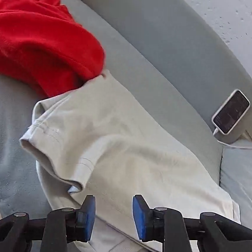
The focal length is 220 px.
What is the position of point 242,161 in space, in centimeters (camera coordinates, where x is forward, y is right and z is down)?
(63.1, 38.0, 10.6)

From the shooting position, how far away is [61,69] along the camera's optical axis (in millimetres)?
194

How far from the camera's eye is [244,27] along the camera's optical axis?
72.5cm

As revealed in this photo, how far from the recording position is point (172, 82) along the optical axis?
28.38 inches

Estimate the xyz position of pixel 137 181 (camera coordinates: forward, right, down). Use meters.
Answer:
(0.235, 0.013, 0.061)

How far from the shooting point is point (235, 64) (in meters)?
0.707

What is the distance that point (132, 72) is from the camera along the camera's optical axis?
51.3 cm

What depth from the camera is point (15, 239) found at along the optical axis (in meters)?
0.065

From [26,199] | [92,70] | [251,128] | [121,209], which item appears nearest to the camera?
[26,199]

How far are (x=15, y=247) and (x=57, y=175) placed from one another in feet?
0.289

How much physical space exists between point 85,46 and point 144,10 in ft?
1.964

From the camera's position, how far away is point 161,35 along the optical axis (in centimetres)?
70.5

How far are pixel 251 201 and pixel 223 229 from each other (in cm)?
49.8

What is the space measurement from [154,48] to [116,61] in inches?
10.99

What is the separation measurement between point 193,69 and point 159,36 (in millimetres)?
162

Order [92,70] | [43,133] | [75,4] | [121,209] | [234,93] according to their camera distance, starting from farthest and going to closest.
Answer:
[234,93] > [75,4] > [92,70] > [121,209] > [43,133]

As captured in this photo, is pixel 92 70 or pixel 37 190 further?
pixel 92 70

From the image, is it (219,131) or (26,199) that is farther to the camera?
(219,131)

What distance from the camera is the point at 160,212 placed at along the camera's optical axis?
0.324 ft

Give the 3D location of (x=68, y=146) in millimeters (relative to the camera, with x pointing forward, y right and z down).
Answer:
(167, -45, 16)

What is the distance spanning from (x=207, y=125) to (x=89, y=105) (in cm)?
60.6

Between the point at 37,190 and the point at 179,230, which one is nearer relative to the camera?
the point at 179,230

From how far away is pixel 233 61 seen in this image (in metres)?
0.707
